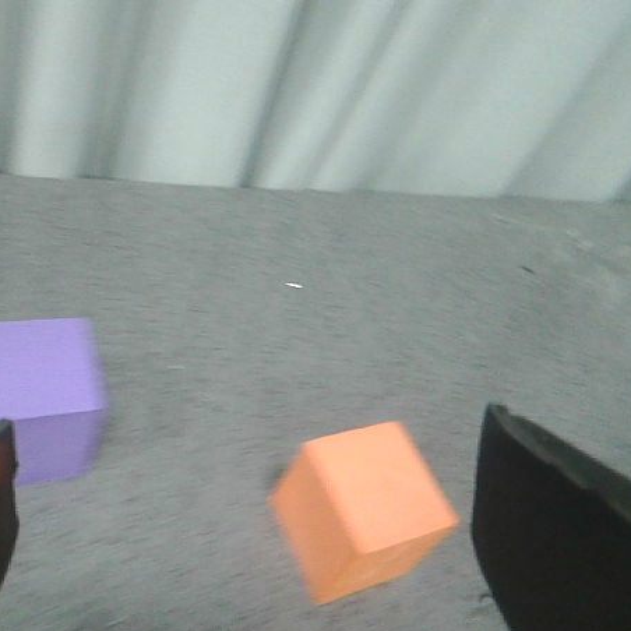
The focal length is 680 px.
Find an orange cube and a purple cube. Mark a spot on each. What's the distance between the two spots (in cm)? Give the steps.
Orange cube: at (362, 508), depth: about 32.7 cm
Purple cube: at (30, 373), depth: about 33.1 cm
Difference in the image plane: about 17.2 cm
Depth difference = 33.1 - 32.7 = 0.4 cm
Distance = sqrt(difference in the image plane^2 + depth difference^2) = sqrt(17.2^2 + 0.4^2) = 17.2 cm
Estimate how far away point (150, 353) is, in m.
0.438
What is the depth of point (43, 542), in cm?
33.4
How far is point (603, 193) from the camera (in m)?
0.798
